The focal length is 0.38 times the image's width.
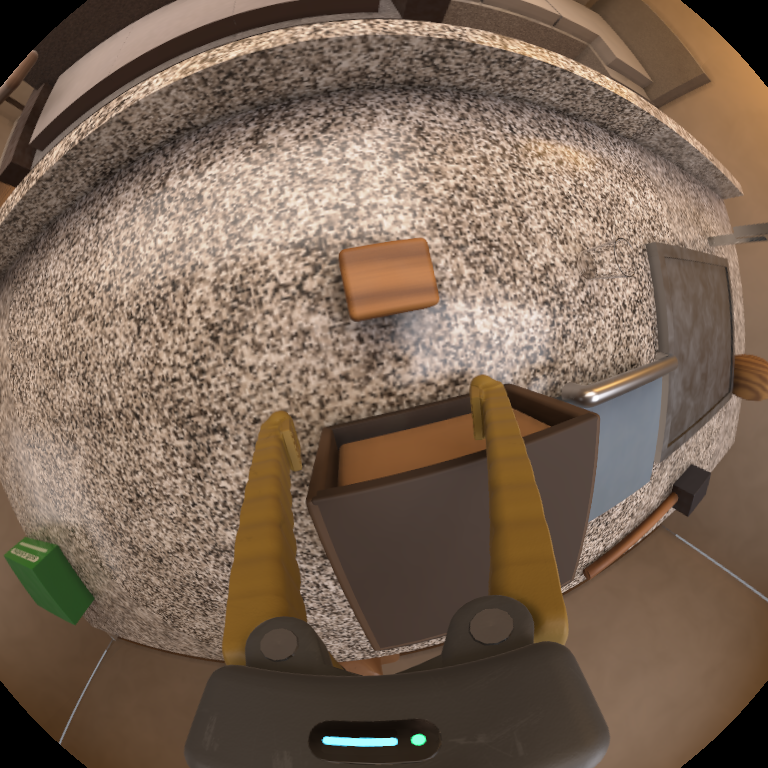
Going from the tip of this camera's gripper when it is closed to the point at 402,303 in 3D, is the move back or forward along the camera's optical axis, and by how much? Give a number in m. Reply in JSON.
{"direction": "forward", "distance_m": 0.067}

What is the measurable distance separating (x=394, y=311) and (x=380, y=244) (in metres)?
0.075

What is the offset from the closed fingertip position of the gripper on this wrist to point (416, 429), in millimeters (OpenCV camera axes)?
(41, 29, 120)

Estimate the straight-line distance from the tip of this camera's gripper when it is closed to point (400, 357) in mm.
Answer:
151

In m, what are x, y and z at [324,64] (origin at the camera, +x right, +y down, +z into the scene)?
(-0.081, -0.434, 0.218)

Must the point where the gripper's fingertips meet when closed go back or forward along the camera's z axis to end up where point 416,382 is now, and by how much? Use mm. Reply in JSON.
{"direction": "forward", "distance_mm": 145}

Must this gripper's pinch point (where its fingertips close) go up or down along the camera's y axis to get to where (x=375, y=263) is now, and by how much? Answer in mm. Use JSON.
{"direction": "up", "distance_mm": 152}

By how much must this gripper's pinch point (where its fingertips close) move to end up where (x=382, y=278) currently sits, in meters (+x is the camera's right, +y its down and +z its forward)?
(0.000, -0.136, 0.060)

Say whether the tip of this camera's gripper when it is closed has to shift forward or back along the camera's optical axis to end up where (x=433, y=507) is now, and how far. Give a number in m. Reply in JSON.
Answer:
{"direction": "back", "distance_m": 0.023}

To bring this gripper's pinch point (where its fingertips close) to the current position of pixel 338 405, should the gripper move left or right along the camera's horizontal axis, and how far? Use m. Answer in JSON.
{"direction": "left", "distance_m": 0.057}

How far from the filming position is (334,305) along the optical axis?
13.70 inches

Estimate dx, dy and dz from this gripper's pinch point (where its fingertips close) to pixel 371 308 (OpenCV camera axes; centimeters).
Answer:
(-1.2, -10.4, 6.4)

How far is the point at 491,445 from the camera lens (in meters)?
0.127

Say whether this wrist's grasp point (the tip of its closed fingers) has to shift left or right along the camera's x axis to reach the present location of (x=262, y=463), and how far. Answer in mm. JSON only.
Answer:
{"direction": "left", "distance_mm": 66}

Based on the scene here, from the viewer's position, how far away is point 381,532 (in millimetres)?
208

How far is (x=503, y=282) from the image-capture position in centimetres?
36.9

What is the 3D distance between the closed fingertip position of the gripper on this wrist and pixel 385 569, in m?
0.134

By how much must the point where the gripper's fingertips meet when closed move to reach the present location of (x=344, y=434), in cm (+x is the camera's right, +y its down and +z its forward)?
(-4.9, 3.7, 12.9)

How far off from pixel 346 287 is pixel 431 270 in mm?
93

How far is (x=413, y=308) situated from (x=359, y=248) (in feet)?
0.285
